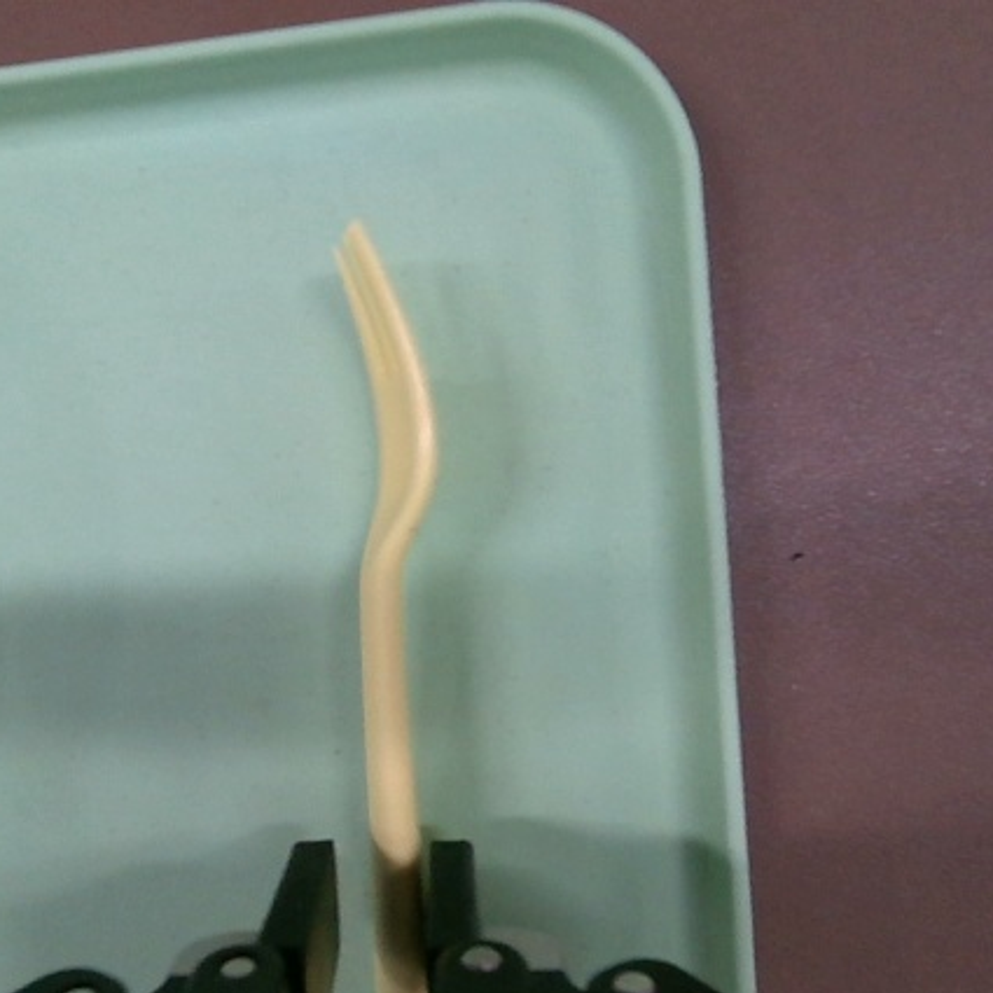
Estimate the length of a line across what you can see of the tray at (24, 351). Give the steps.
Actual size ~ 16.2 cm
Edges: (168, 47), (215, 931)
Apparent size = sqrt((215 - 168)**2 + (931 - 47)**2) = 885 px
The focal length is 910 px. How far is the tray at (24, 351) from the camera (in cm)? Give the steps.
Depth = focal length * actual size / apparent size = 910 * 16.2 / 885 = 16.7 cm
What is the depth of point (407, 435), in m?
0.161
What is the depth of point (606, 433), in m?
0.161
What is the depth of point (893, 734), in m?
0.159
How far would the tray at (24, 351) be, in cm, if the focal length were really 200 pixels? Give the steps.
Depth = focal length * actual size / apparent size = 200 * 16.2 / 885 = 3.7 cm
